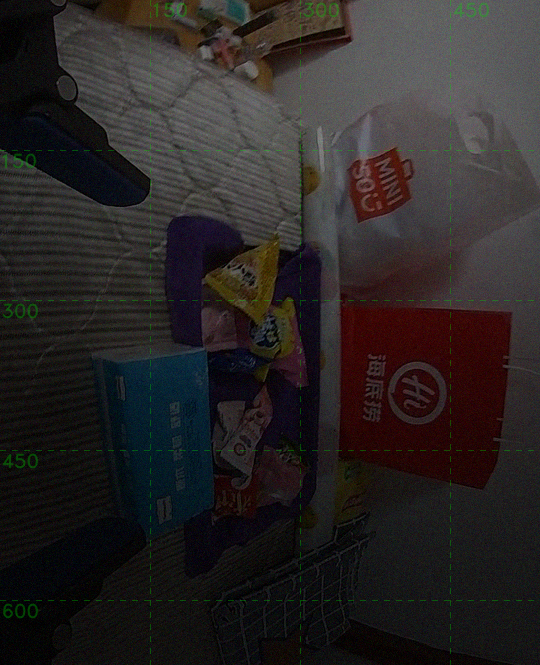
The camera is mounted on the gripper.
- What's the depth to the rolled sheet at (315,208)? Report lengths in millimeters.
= 494
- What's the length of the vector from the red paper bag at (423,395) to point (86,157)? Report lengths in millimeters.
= 485
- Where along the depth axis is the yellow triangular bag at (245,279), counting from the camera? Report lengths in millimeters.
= 357
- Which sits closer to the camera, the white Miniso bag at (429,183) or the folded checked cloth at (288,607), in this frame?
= white Miniso bag
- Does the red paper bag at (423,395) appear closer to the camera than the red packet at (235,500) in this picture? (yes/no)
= no
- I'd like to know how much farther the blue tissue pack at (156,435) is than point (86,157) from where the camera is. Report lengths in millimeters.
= 200
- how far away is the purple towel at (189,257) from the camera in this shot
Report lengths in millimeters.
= 335
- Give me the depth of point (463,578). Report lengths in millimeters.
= 523
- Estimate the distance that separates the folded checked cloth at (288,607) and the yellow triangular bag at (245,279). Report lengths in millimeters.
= 503
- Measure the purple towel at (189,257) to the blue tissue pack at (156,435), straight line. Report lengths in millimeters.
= 161
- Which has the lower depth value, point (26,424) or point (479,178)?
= point (26,424)
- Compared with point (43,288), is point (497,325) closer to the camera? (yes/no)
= no
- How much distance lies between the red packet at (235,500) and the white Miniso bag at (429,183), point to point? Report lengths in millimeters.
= 429
